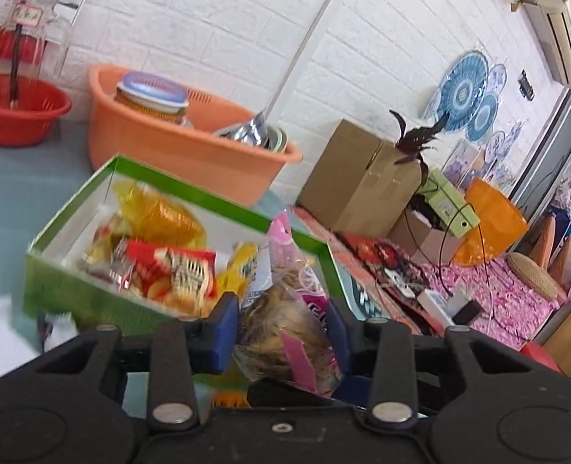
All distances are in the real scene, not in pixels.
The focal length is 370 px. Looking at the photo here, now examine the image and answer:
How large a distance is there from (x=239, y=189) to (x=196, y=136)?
127mm

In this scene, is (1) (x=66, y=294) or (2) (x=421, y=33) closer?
(1) (x=66, y=294)

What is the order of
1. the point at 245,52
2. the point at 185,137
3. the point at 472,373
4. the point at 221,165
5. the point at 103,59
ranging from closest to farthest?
the point at 472,373, the point at 185,137, the point at 221,165, the point at 103,59, the point at 245,52

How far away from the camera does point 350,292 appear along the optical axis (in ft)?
1.685

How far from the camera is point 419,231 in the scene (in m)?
0.972

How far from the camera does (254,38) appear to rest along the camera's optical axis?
2.069 feet

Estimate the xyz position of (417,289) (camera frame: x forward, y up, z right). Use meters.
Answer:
(0.849, -0.139, 0.316)

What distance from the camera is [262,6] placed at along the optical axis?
59.5cm

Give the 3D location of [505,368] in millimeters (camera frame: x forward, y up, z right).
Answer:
(78, -35, 55)

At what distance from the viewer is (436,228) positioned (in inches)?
40.23

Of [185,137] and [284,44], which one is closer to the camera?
[185,137]

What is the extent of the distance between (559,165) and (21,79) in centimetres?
298.7

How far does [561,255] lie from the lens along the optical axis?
2.529m

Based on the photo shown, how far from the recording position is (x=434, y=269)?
1.018m

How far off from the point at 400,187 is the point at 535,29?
980 millimetres

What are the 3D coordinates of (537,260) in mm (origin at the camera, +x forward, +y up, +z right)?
(2173, -220, 1763)

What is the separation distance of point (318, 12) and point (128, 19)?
1.232ft

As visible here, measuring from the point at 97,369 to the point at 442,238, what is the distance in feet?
3.408

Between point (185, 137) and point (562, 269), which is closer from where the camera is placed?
point (185, 137)

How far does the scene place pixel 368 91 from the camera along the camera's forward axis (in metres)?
0.858

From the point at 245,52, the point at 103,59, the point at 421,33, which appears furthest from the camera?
the point at 421,33

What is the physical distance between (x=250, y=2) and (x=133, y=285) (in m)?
0.558

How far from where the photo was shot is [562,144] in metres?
1.968
